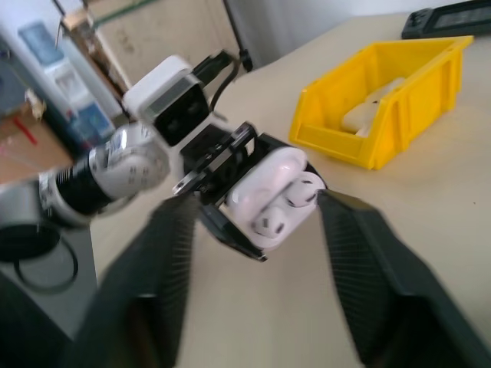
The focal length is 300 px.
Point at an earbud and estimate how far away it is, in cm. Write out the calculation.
Location: (271, 222)
Edges: (260, 234), (282, 212)
Apparent span = sqrt((282 - 260)^2 + (234 - 212)^2) = 31 px
Real span ≈ 1.9 cm
Distance = focal length * real span / apparent span = 300 * 1.9 / 31 = 18.4 cm
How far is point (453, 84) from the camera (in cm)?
31.9
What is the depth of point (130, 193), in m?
0.302
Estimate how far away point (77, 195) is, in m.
0.291
